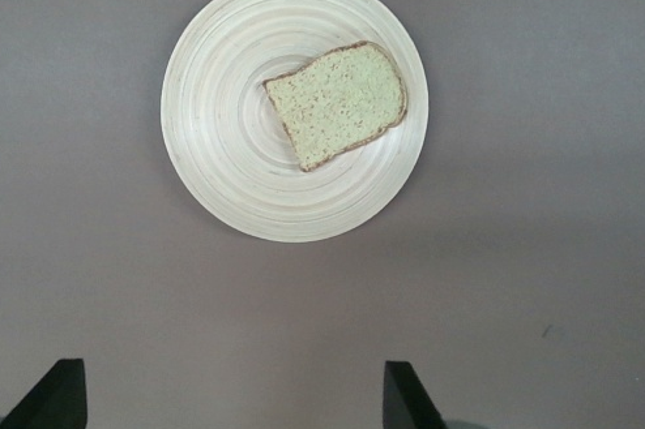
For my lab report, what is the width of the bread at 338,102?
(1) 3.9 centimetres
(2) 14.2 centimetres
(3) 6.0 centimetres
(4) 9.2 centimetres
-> 2
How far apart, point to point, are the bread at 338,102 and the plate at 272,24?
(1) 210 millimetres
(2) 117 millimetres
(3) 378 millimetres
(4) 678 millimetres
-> 2
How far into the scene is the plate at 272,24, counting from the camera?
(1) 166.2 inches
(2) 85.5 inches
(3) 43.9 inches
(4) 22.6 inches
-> 4
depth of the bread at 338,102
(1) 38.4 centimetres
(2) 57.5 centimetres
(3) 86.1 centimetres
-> 2
